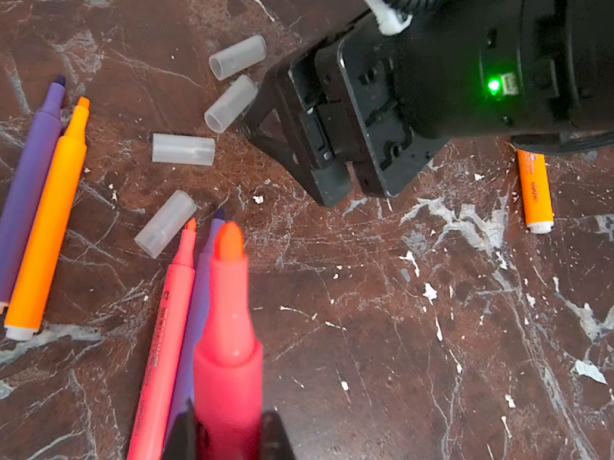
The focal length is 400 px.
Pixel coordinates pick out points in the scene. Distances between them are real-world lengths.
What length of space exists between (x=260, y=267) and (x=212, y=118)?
89 mm

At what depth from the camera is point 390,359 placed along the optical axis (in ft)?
0.867

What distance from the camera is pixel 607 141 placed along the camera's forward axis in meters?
0.174

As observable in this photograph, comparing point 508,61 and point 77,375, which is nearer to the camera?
point 508,61

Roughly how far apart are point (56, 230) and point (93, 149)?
5.0 centimetres

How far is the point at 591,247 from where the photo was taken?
14.02 inches

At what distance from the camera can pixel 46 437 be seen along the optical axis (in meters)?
0.177

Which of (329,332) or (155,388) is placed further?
(329,332)

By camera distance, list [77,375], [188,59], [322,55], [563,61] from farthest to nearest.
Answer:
[188,59] > [77,375] > [322,55] > [563,61]

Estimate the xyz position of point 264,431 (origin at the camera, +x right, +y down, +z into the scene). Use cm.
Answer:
(-0.9, 3.5, 7.7)

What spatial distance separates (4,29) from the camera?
0.649 feet

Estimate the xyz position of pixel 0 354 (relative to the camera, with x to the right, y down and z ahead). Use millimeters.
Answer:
(-149, 58, 173)

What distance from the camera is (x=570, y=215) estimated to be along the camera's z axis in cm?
35.5

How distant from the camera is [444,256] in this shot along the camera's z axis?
29.6cm

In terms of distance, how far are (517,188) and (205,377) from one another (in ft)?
1.048

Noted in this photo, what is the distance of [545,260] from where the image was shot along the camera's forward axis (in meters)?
0.333

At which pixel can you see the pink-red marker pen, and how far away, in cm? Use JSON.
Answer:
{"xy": [226, 298], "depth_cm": 7.4}

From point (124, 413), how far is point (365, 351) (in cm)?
14.2
